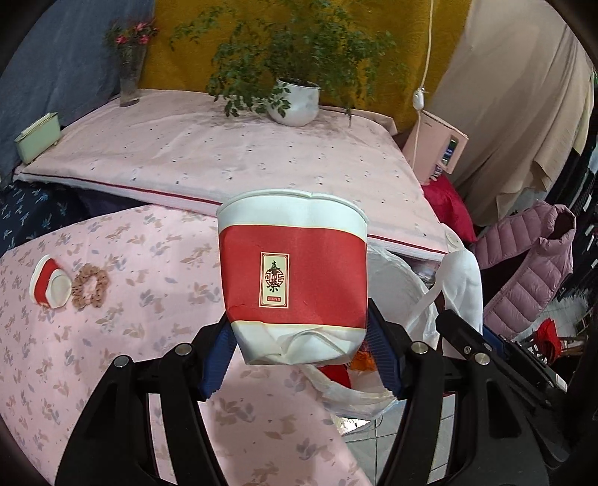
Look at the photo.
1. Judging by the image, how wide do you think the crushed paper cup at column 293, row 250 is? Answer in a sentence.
The span of the crushed paper cup at column 293, row 250 from edge to edge is 72 mm.
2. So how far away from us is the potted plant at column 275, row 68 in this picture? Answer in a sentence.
The z-distance from the camera to the potted plant at column 275, row 68 is 547 mm.
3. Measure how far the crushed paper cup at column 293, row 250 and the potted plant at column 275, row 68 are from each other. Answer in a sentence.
The crushed paper cup at column 293, row 250 and the potted plant at column 275, row 68 sit about 692 mm from each other.
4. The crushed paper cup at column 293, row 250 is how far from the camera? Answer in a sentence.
The camera is separated from the crushed paper cup at column 293, row 250 by 109 mm.
